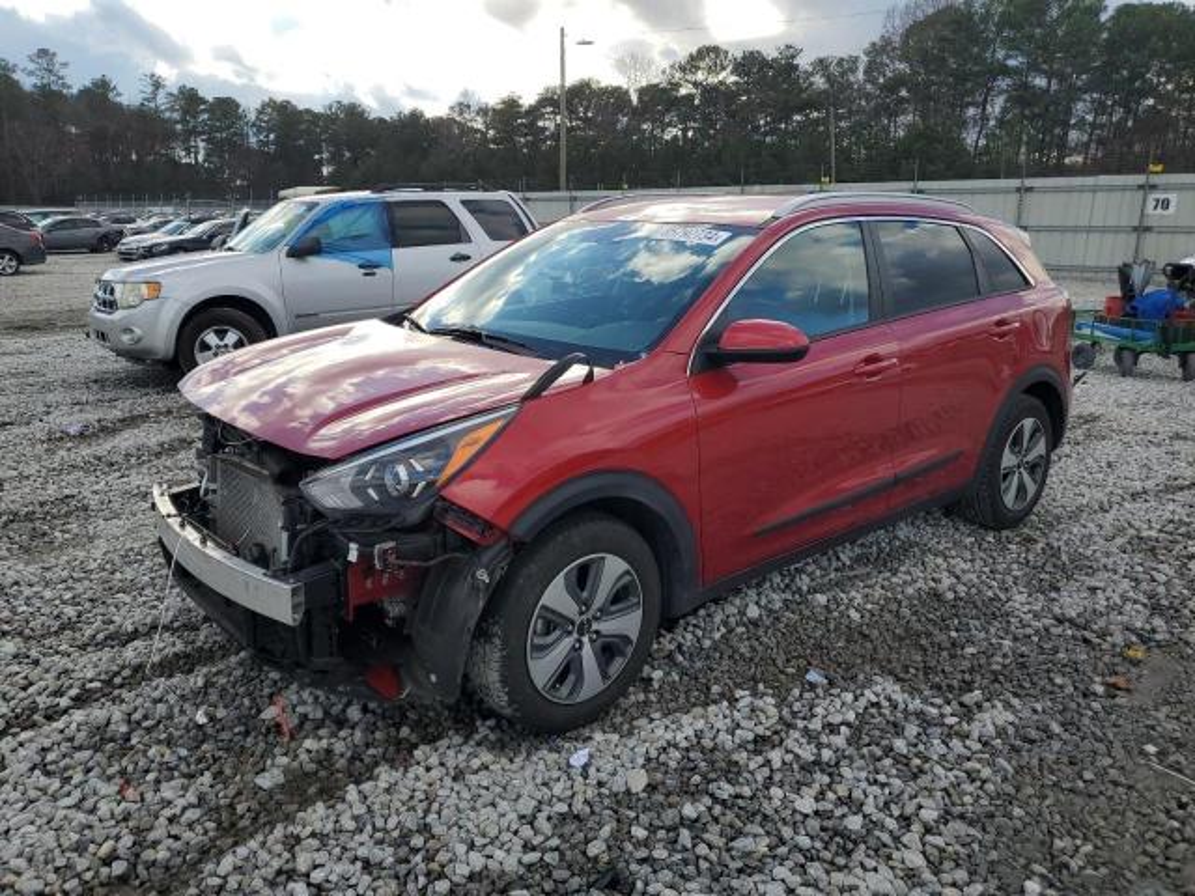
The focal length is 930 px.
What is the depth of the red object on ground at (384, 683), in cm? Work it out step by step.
Edge pixels: (366, 682), (401, 682)
Physical span ≈ 11.0 cm
Span in the image = 401 − 366 = 35 px
Depth = focal length × physical span ÷ span in the image = 930 × 11.0 ÷ 35 = 292.3 cm
